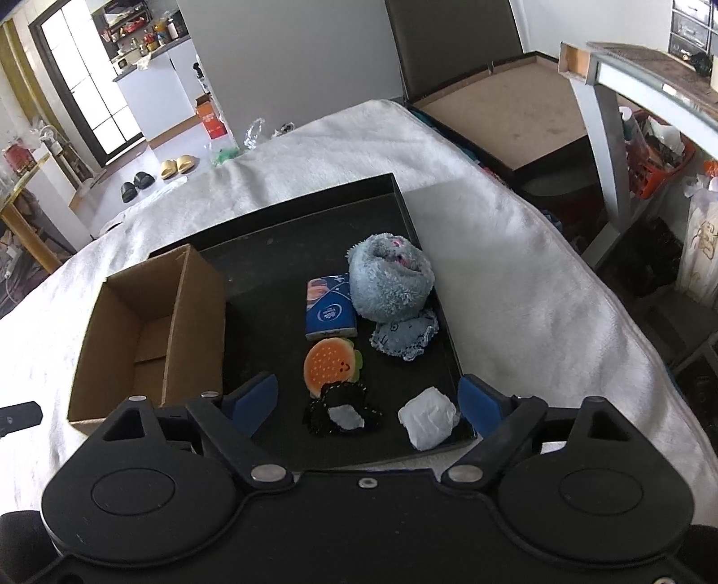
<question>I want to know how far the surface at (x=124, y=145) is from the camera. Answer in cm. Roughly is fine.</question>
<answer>about 223 centimetres</answer>
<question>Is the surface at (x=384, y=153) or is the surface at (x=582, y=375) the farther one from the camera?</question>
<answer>the surface at (x=384, y=153)</answer>
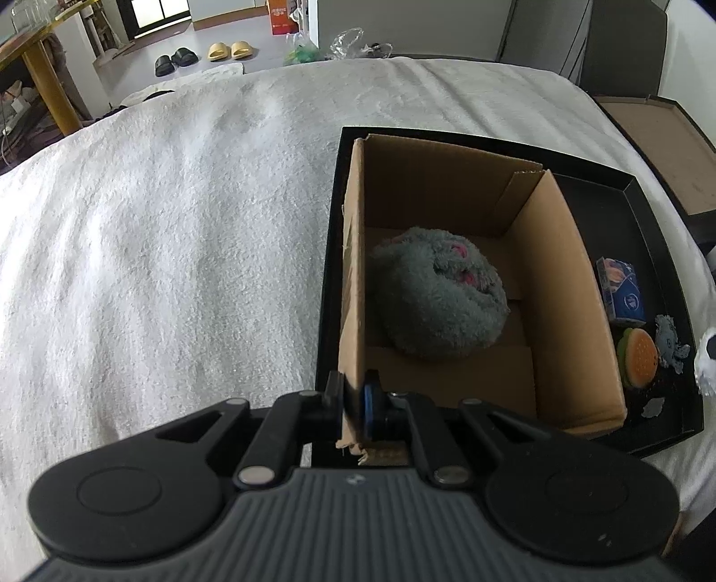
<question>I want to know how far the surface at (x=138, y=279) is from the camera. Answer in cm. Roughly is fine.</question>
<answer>about 27 centimetres</answer>
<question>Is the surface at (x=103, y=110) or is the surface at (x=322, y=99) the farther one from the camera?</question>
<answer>the surface at (x=103, y=110)</answer>
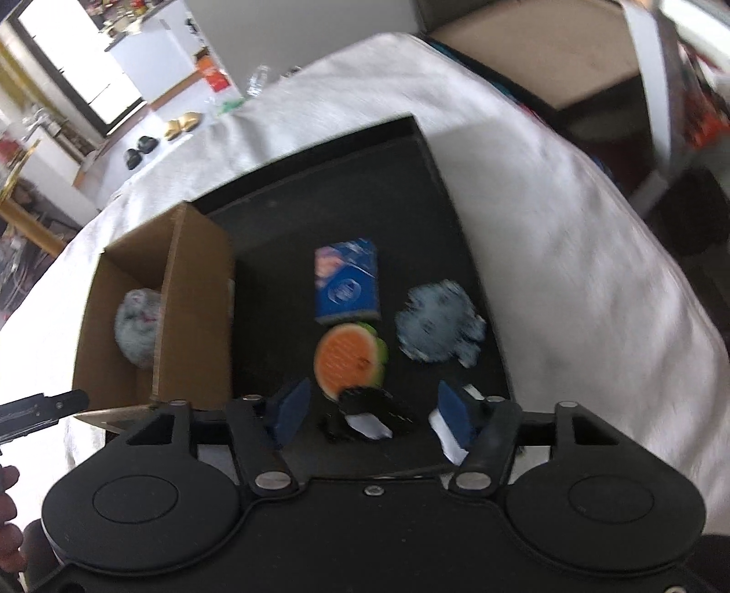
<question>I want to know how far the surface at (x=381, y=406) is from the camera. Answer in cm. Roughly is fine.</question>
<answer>about 21 centimetres</answer>
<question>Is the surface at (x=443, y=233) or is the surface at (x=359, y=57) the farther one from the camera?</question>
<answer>the surface at (x=359, y=57)</answer>
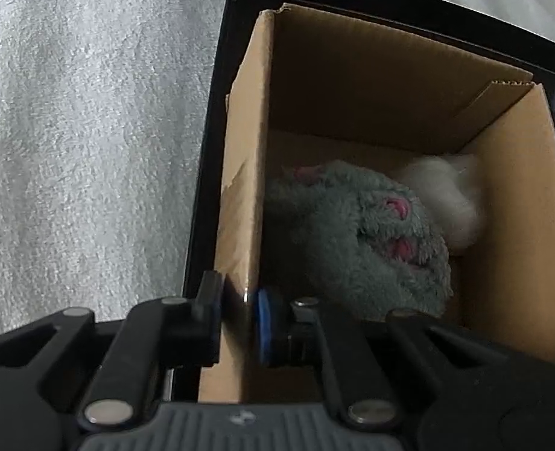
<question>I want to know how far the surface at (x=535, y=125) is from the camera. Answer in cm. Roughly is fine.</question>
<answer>about 19 centimetres</answer>
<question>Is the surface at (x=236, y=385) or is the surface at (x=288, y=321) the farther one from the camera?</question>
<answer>the surface at (x=236, y=385)</answer>
